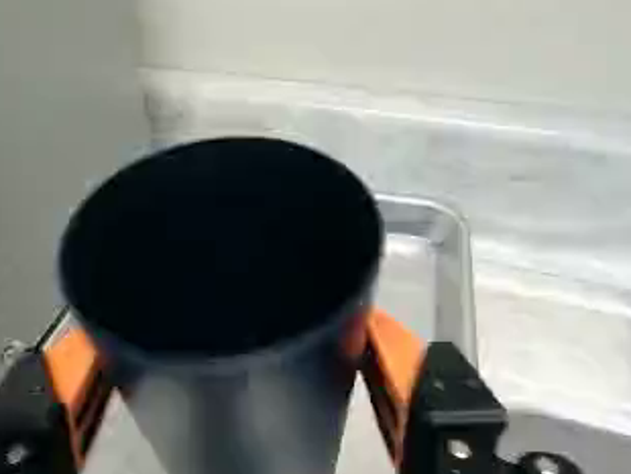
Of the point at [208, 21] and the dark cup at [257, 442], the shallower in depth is the dark cup at [257, 442].
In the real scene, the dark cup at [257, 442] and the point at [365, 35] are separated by 28.3 centimeters, point to point.
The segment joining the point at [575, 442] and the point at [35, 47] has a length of 34.9 centimeters.
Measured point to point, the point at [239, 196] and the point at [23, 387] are 8.6 centimeters apart.
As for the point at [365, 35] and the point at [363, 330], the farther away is the point at [365, 35].
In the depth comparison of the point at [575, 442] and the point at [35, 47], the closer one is the point at [35, 47].
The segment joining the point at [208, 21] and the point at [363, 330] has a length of 29.5 centimeters.
